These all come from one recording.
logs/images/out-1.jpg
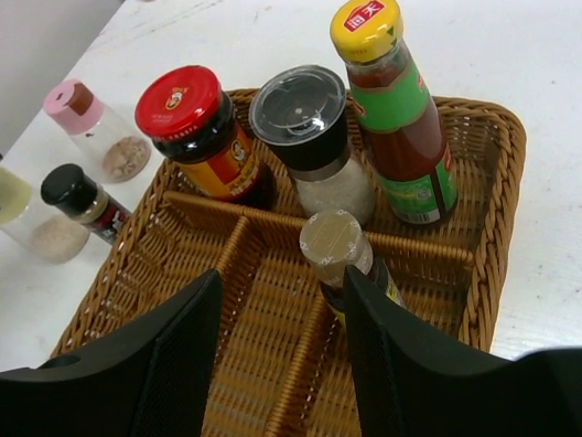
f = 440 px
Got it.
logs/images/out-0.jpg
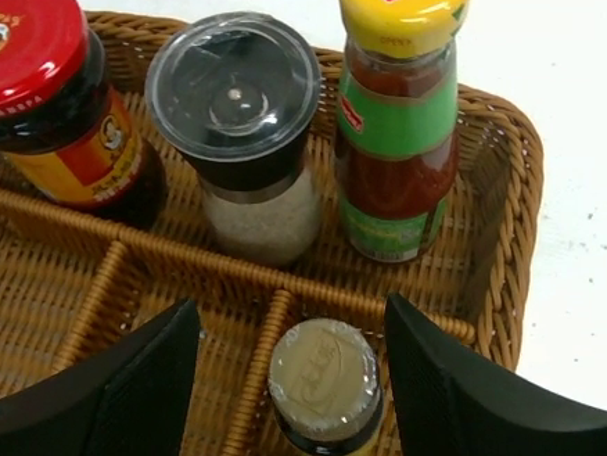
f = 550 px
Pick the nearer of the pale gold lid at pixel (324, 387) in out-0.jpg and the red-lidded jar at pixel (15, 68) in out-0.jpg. The pale gold lid is closest.
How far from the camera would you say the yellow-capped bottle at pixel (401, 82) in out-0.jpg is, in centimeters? Approximately 15.2 cm.
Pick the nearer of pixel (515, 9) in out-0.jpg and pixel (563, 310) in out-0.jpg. pixel (563, 310) in out-0.jpg
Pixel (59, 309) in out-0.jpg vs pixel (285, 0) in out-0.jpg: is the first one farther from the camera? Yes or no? no
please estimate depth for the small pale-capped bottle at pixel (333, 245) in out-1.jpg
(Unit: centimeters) 18.8 cm or so.
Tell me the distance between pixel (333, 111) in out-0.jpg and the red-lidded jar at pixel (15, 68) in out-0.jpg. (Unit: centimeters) They're about 16.8 cm apart.
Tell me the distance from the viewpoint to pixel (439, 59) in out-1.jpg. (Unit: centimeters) About 43.9 cm from the camera.
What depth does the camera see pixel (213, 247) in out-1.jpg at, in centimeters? About 40.0 cm from the camera.
